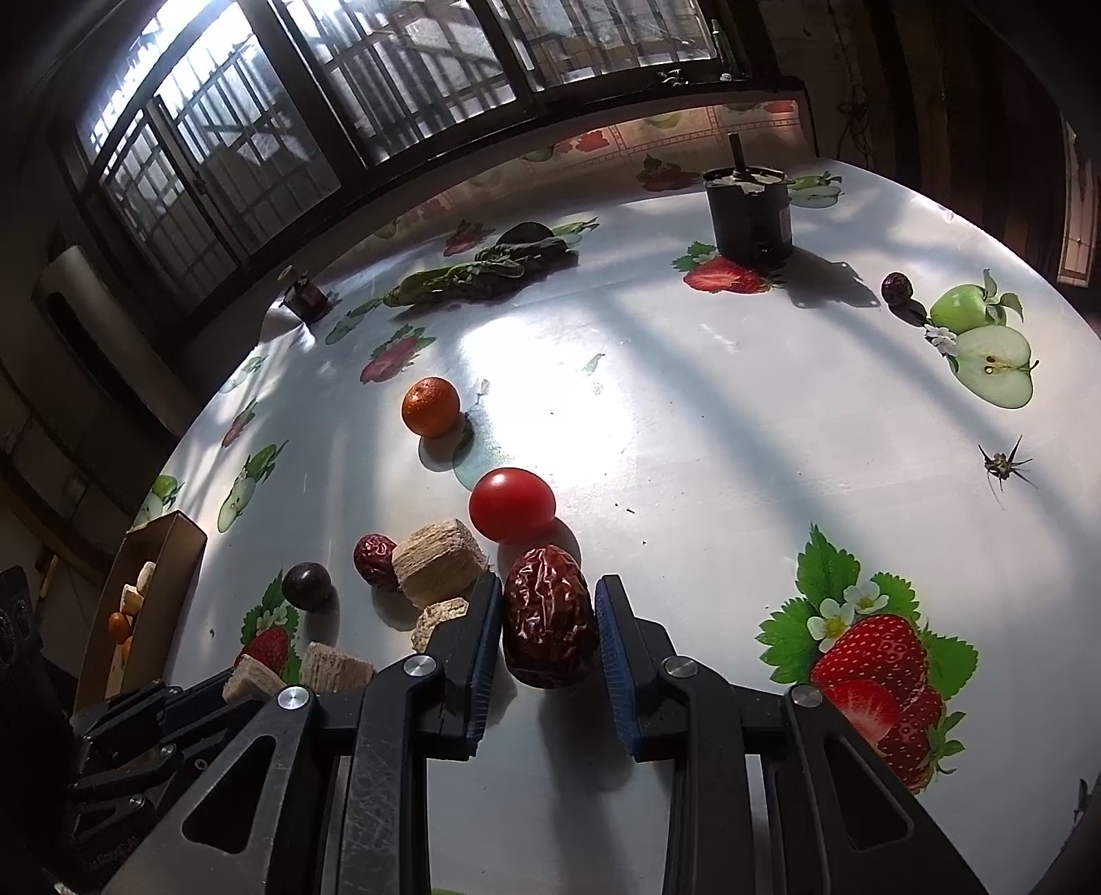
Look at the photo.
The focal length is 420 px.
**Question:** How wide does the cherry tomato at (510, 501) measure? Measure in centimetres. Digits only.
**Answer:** 3

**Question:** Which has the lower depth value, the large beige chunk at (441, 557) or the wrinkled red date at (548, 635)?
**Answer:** wrinkled red date

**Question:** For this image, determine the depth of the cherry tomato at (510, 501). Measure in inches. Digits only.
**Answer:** 6

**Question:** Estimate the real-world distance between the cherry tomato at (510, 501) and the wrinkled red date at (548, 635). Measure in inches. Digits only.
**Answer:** 2

